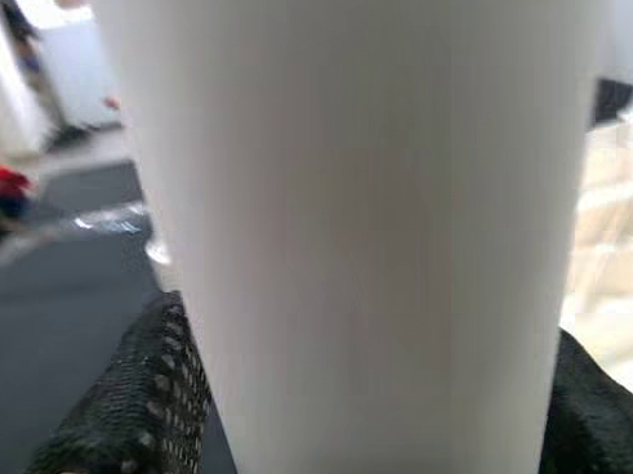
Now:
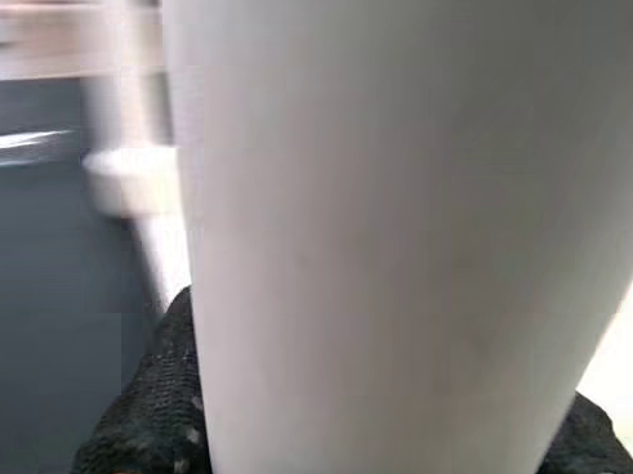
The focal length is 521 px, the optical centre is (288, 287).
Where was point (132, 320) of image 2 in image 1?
hidden
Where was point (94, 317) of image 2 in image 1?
hidden
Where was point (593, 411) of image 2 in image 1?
on the gripper
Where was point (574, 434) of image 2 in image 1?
on the gripper
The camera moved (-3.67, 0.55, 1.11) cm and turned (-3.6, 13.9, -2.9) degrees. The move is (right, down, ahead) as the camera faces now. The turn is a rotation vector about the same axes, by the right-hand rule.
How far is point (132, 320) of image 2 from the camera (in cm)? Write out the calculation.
Same point in image 1: hidden, so can't triangulate
Estimated depth ≈ 28.7 cm
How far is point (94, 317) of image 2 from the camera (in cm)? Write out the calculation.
Same point in image 1: hidden, so can't triangulate
Estimated depth ≈ 28.7 cm
